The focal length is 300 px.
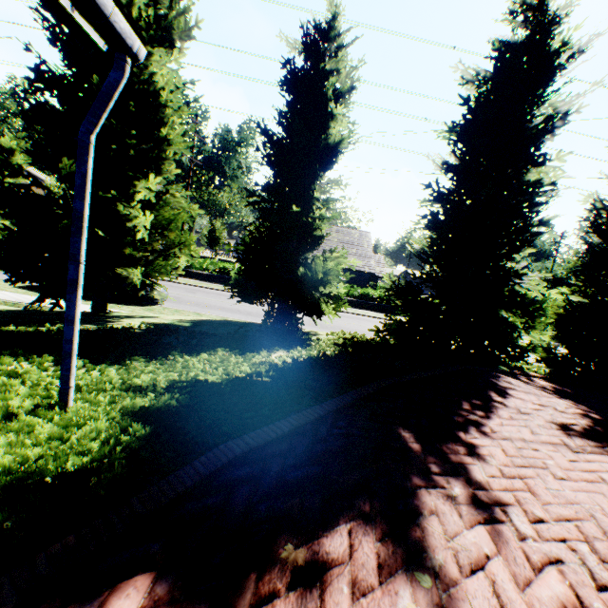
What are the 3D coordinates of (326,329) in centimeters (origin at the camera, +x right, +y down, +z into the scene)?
(121, 136, 1644)

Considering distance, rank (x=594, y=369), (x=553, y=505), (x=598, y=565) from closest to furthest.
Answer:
(x=598, y=565)
(x=553, y=505)
(x=594, y=369)

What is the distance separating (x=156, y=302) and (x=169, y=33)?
9.77 metres

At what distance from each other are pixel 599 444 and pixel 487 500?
292 centimetres

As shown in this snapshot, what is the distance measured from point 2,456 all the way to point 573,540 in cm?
429

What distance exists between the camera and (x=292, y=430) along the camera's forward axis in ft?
9.95

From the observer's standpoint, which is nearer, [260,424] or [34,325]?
[260,424]

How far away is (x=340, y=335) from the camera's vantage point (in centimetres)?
959

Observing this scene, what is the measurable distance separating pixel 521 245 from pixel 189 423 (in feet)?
31.3

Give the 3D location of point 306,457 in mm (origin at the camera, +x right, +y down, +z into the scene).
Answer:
(21, 1358, 2691)

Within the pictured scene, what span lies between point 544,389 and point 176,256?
36.2 ft

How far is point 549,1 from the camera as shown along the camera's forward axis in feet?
26.5

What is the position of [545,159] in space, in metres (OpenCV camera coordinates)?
(6.28, -3.76, 7.90)

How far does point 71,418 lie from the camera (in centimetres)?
271

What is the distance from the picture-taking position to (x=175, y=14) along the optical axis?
859cm

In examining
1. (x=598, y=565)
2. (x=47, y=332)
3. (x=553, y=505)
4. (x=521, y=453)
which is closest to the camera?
(x=598, y=565)

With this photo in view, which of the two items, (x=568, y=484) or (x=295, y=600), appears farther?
(x=568, y=484)

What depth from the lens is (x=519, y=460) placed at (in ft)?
10.8

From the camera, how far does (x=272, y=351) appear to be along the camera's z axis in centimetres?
700

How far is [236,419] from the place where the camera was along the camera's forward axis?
322 centimetres

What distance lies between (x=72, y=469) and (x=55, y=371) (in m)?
1.92

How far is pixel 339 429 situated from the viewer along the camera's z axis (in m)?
3.21

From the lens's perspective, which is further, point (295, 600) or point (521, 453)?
point (521, 453)
